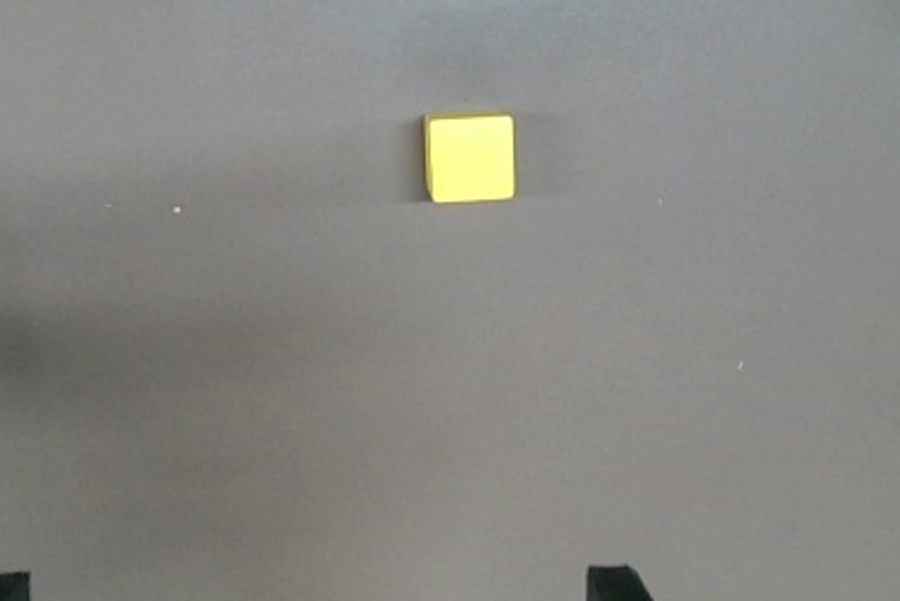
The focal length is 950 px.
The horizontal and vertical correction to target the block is 0.072 m to the right and 0.064 m up.
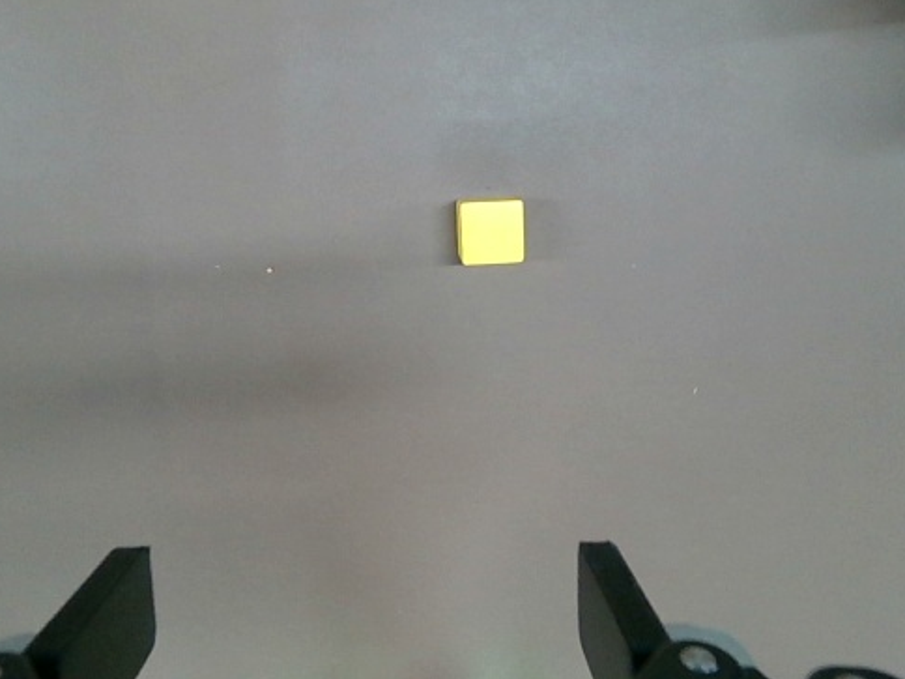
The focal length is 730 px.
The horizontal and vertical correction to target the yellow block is 0.077 m to the right and 0.061 m up.
